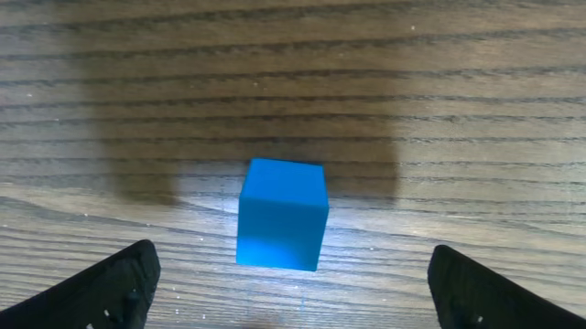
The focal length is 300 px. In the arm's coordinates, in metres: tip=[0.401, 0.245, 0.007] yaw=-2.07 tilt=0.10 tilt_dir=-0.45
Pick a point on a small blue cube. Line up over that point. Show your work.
Small blue cube: pixel (284, 206)
Spot straight below the gripper: (292, 259)
Offset right in the picture ≈ -0.002 m
Offset up in the picture ≈ 0.023 m
Picture right, in the arm's axes = (cos(yaw), sin(yaw)) = (cos(-2.07), sin(-2.07)) = (-0.479, -0.878)
Picture up, in the arm's axes = (-sin(yaw), cos(yaw)) = (0.878, -0.479)
Move = offset right · picture right + offset up · picture up = -0.002 · (-0.479, -0.878) + 0.023 · (0.878, -0.479) = (0.021, -0.009) m
New position = tip + move = (0.401, 0.245) + (0.021, -0.009) = (0.422, 0.236) m
Length of the move = √(0.021² + (-0.009)²) = 0.023 m
Already lined up (within 0.02 m)? 0.023 ≥ 0.02, so no
